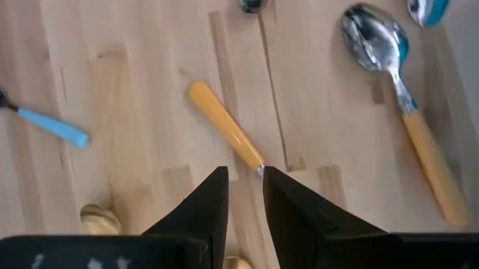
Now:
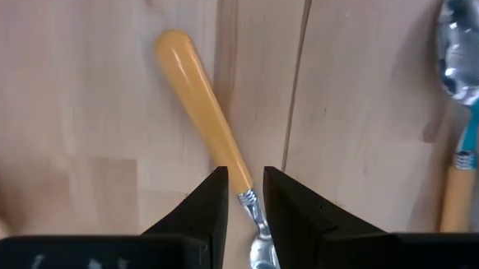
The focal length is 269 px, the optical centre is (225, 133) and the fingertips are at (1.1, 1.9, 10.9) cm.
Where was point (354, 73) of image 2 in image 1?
[307, 76]
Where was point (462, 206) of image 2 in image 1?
[426, 141]
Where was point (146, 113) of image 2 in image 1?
[190, 134]
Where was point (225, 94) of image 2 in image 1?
[233, 111]
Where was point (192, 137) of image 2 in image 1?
[221, 141]
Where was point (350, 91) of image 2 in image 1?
[309, 88]
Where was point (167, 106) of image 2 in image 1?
[202, 126]
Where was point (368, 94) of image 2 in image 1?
[321, 85]
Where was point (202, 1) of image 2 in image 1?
[209, 64]
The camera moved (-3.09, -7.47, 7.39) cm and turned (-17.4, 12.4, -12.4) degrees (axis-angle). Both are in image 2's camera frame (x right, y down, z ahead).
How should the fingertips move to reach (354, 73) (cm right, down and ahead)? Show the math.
Match in image 1: (307, 76)
Lens distortion: small
Corrected for the turn = (307, 76) rotated by (17.4, -12.4, 12.4) degrees = (272, 2)
Parallax in x = 272 - 354 = -82 px
Pixels from centre = 272 - 225 = 47 px
Depth = (focal length × move right - pixels from centre × move ahead) / parallax = (269 × (-3.09) - 47 × 7.39) / (-82) = (-831.21 - 347.33) / (-82) = -1178.54 / (-82) = 14.4 cm
Right of the camera = (x - centre x) × depth / focal length = (354 - 225) × 14.4 / 269 = 6.9 cm
Down from the camera = (y - centre y) × depth / focal length = (73 - 133) × 14.4 / 269 = -3.2 cm
From the fingertips = (right, down, depth) - fingertips = (6.9, -3.2, 14.4) - (1.1, 1.9, 10.9) = (5.8, -5.1, 3.5) cm
Between the fingers? no
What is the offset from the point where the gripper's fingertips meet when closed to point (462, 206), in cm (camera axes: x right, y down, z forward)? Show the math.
Match in image 1: (426, 141)
Lens distortion: small
Corrected for the turn = (426, 141) rotated by (17.4, -12.4, 12.4) degrees = (352, 95)
Parallax in y = 95 - 206 = -111 px
Pixels from centre = 95 - 133 = -38 px
Depth = (focal length × move down - pixels from centre × move ahead) / parallax = (269 × (-7.47) - (-38) × 7.39) / (-111) = (-2009.43 - (-280.82)) / (-111) = -1728.61 / (-111) = 15.6 cm
Right of the camera ≈ 13.9 cm
Down from the camera ≈ 4.3 cm
From the fingertips = (right, down, depth) - fingertips = (13.9, 4.3, 15.6) - (1.1, 1.9, 10.9) = (12.8, 2.4, 4.7) cm
Between the fingers? no
